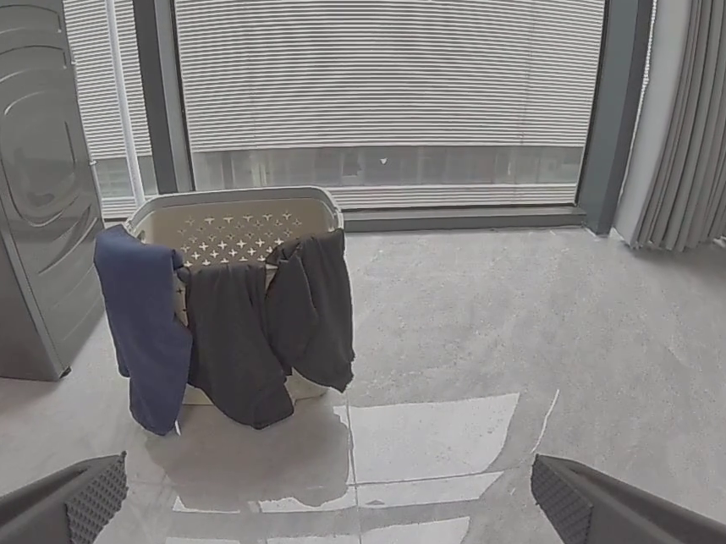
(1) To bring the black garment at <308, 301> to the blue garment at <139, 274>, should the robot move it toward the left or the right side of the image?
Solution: left
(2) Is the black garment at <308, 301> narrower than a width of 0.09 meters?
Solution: no
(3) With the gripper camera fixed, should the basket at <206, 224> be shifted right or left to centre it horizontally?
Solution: right
